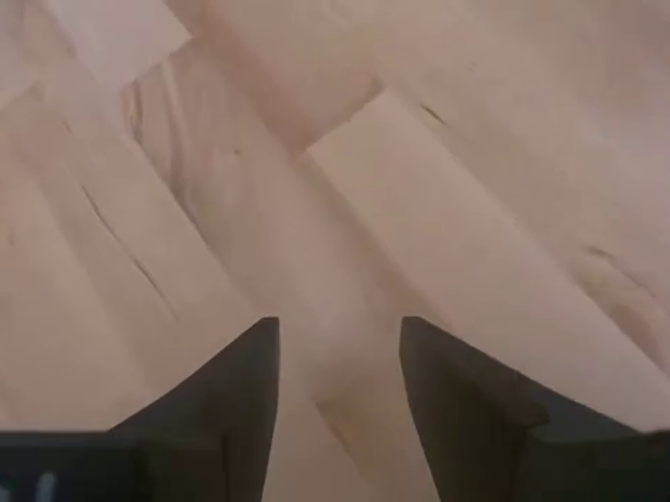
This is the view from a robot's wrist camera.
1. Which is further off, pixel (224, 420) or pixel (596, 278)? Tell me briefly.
Farther: pixel (596, 278)
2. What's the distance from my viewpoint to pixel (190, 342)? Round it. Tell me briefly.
16 centimeters, roughly.
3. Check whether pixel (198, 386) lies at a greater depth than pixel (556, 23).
no
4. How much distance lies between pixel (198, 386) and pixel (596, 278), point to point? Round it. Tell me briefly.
It comes to 14 centimeters.
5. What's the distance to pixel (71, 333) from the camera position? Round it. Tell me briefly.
Pixel (71, 333) sits about 17 centimeters away.
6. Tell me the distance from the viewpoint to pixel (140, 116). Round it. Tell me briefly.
Somewhere near 19 centimeters.
